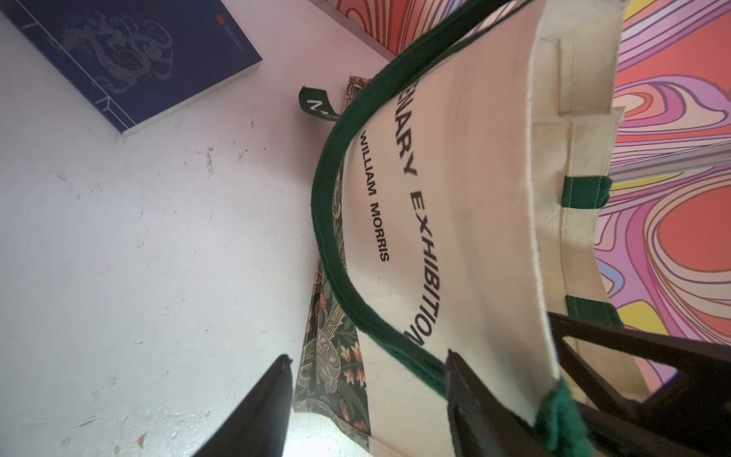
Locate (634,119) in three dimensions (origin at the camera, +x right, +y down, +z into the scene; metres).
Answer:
(0.512, -0.189, 0.487)

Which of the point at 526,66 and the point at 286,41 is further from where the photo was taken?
the point at 286,41

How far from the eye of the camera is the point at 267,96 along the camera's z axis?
0.837ft

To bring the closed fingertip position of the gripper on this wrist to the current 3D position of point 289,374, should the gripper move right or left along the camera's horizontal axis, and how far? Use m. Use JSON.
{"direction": "left", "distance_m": 0.027}

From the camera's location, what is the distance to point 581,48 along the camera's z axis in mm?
168

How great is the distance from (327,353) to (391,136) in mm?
176

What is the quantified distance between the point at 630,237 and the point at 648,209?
0.230 ft

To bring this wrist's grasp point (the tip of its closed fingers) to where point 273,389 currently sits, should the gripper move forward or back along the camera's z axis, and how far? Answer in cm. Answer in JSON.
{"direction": "back", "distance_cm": 1.9}

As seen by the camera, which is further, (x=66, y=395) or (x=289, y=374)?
(x=66, y=395)

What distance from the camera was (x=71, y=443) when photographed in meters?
0.161

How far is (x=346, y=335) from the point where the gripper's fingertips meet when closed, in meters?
0.110

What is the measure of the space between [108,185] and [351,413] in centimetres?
23.9

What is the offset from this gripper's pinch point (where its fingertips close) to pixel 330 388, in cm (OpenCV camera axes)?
(-3.0, 7.9, 12.2)

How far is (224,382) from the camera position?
211mm

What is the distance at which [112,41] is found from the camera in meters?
0.183

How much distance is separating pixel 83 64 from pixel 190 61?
0.211ft

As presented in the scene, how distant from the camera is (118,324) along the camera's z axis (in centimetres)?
17.8

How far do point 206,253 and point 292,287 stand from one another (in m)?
0.080

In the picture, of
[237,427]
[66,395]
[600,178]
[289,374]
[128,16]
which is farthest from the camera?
[600,178]

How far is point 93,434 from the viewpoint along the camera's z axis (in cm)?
16.7

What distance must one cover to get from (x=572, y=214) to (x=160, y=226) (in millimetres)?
386

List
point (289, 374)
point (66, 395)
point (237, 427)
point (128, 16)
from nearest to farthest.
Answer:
point (237, 427), point (289, 374), point (66, 395), point (128, 16)

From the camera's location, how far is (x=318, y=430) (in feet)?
0.827

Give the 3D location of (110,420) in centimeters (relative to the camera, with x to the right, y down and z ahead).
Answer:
(-17.2, 12.3, 17.1)

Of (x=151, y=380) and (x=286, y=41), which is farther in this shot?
(x=286, y=41)

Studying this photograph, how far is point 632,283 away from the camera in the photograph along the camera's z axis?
0.600 m

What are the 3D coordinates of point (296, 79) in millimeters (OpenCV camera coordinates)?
(-75, -146, 275)
